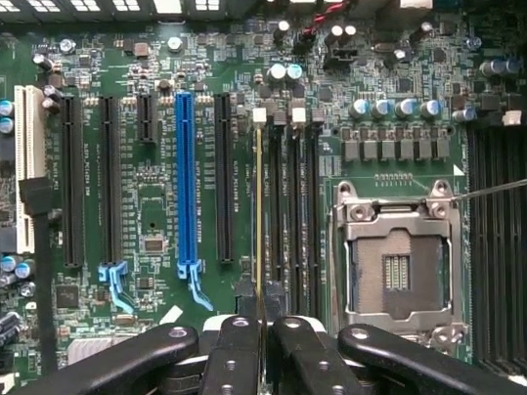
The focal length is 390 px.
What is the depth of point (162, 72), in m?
0.212
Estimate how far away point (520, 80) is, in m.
0.221
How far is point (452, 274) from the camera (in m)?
0.216
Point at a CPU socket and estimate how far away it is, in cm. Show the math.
Pixel: (396, 263)
Edge pixels: (332, 266), (462, 264)
Apparent span = √((462 - 332)² + (266 - 264)²) = 130 px
True span ≈ 7.5 cm
Distance from the camera = focal length × true span / apparent span = 390 × 7.5 / 130 = 22.5 cm
